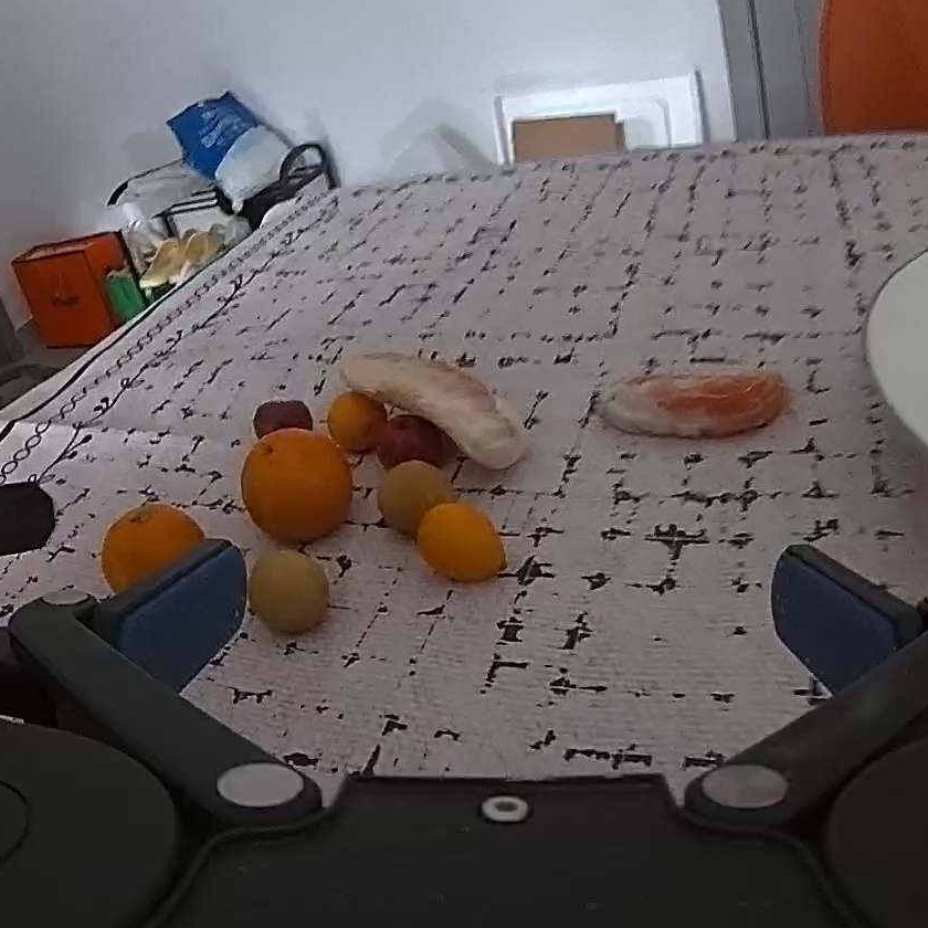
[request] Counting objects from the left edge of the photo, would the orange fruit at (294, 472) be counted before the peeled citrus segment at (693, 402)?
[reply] yes
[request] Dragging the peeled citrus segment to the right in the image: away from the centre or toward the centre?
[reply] away from the centre
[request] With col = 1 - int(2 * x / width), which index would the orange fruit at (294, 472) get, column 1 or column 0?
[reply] column 1
